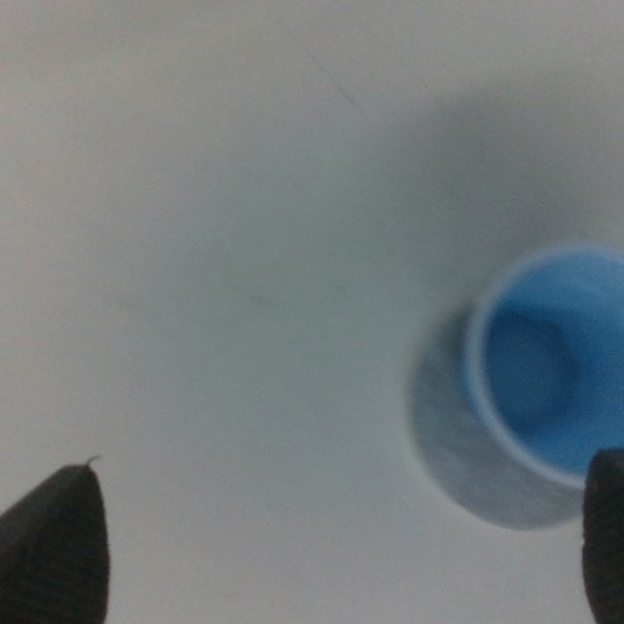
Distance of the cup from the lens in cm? 27.9
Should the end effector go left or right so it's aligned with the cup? right
